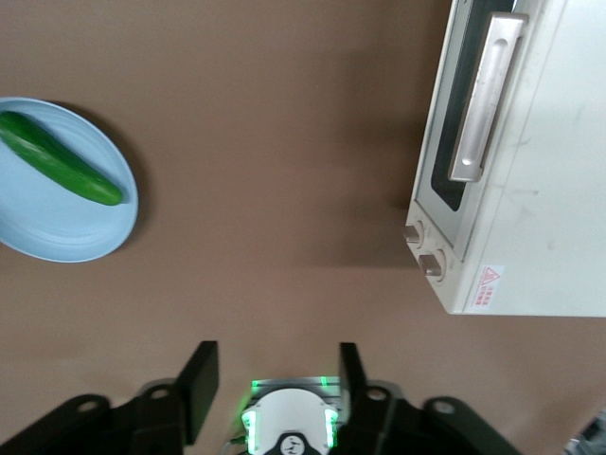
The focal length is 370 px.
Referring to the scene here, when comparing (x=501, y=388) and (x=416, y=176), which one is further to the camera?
(x=501, y=388)

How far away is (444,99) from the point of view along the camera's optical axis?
0.43m

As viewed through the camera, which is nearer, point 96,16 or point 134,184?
point 96,16

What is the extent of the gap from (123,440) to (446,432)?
0.249ft

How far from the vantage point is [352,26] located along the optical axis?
1.430ft

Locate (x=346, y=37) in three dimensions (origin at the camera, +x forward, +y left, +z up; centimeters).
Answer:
(44.1, -4.7, 23.1)

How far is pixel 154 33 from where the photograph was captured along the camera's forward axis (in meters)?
0.42

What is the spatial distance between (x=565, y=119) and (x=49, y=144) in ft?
1.79

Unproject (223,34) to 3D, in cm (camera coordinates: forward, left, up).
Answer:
(43.0, 9.9, 22.9)

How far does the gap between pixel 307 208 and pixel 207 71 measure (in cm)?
22.4

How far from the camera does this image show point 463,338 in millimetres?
681

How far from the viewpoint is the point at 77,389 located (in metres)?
0.67

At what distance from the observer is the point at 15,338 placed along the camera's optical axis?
609mm

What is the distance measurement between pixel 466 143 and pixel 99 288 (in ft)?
1.84

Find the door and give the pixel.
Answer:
[454,142]

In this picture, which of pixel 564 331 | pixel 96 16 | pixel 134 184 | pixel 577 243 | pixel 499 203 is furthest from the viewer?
pixel 564 331

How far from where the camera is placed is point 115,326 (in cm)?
61.1

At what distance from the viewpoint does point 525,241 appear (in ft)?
1.13
